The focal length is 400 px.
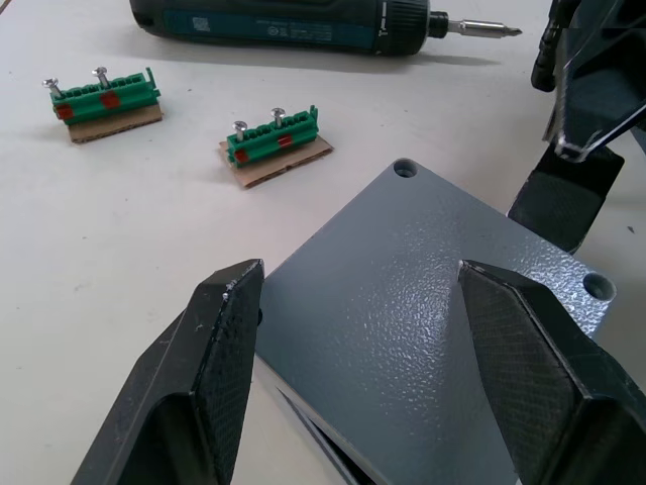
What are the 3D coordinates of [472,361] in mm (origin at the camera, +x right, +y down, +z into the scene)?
(35, 28, 93)

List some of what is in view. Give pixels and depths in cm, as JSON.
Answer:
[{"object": "flat grey lid", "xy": [424, 293], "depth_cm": 10.1}]

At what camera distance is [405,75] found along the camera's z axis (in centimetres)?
25.0

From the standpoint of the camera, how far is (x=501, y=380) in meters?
0.076

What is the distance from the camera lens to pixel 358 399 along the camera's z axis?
0.086 meters

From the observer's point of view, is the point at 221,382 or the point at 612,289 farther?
the point at 612,289

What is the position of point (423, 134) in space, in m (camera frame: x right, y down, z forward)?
(0.055, -0.059, 0.223)

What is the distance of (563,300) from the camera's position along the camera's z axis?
0.324 feet

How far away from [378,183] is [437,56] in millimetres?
189

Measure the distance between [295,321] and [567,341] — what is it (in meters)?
0.056

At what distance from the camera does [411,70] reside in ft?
0.829

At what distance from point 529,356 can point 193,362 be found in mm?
55

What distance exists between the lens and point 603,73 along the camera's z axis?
92 millimetres

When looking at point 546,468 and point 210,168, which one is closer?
point 546,468

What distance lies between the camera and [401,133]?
0.729 feet

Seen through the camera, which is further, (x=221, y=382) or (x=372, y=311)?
(x=372, y=311)

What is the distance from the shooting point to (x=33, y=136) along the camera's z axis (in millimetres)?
197
